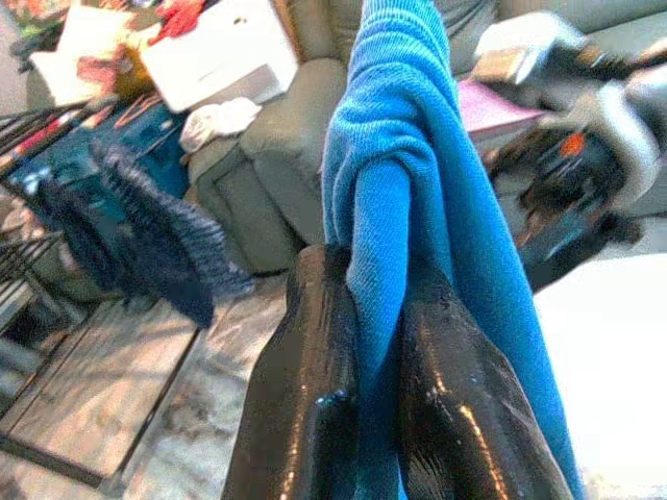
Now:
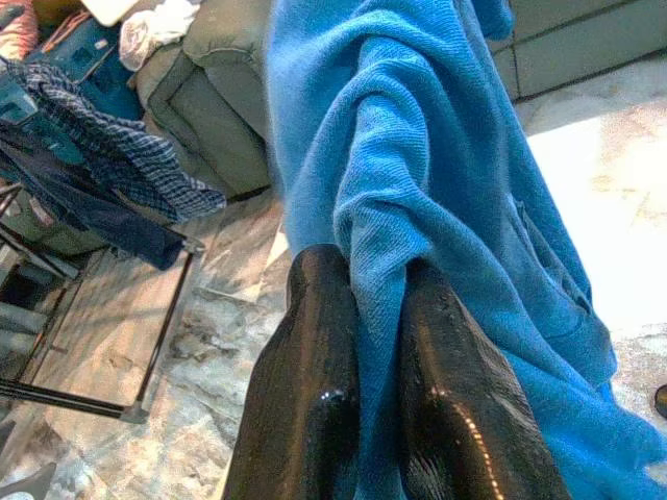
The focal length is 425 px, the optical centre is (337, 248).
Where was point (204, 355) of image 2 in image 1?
[197, 432]
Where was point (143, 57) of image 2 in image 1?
[201, 142]
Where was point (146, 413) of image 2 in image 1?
[125, 486]
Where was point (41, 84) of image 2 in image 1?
[116, 163]
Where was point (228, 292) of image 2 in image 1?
[233, 368]
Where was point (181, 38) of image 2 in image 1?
[240, 133]
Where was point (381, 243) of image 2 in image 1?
moved
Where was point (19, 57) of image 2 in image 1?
[92, 125]
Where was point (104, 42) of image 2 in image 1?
[169, 123]
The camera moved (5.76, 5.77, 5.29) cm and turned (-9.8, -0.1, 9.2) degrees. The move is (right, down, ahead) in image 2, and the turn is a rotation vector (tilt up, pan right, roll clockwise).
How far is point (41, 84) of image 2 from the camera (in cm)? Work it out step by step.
Same point in image 1: (116, 163)
Lens distortion: small
Corrected for the turn = (116, 163) rotated by (9.8, 0.1, -9.2) degrees = (90, 123)
Shift in x = 90 - 41 = 49 px
Pixels from centre = 90 - 337 = -247 px
Depth = (focal length * move right - pixels from centre * move ahead) / shift = (425 * 5.76 - (-247) * 5.29) / 49 = (2448 - (-1306.63)) / 49 = 3754.63 / 49 = 76.6 cm
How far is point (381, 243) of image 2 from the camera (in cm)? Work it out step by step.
Same point in image 1: it moved, so can't triangulate
Estimated depth: about 7.2 cm
